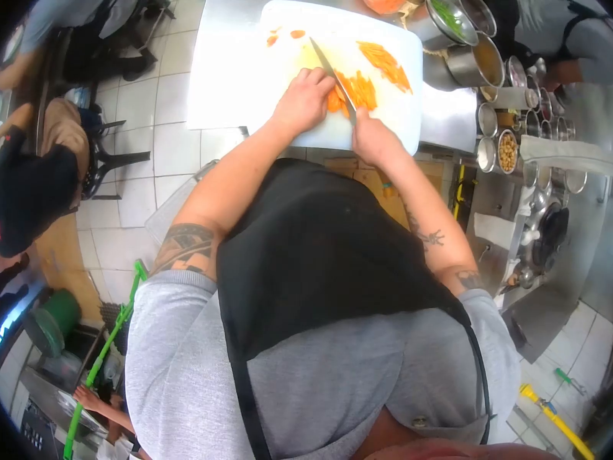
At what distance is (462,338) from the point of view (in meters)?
0.172

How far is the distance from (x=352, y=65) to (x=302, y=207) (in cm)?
35.8

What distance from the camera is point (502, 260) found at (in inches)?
42.44

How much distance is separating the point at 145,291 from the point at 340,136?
437 mm

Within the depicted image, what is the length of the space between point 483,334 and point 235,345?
244 millimetres

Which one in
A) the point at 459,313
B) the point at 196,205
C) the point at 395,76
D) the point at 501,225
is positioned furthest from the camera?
the point at 501,225

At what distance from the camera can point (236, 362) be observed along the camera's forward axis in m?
0.132

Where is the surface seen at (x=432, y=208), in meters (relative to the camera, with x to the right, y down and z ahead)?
(0.202, -0.034, 0.341)

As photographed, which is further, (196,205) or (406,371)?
(196,205)

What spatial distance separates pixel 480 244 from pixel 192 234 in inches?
57.60

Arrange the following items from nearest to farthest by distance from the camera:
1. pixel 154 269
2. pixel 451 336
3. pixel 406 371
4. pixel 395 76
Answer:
pixel 406 371 → pixel 451 336 → pixel 154 269 → pixel 395 76

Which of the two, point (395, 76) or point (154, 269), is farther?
point (395, 76)

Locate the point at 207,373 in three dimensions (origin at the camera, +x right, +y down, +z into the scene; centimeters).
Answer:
(-6.7, 9.5, 12.6)

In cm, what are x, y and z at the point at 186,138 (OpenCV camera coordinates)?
(-67.0, -49.9, 111.1)

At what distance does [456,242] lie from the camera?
0.330m

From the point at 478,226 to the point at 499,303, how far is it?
19.08 inches

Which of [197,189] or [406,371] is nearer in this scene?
[406,371]

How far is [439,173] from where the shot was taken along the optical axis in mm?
1433

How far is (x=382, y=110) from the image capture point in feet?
1.450

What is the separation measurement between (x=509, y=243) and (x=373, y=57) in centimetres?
114.6

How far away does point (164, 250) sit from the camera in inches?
8.83

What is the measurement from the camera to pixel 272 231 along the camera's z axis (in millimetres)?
234

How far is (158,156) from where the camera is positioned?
3.584ft
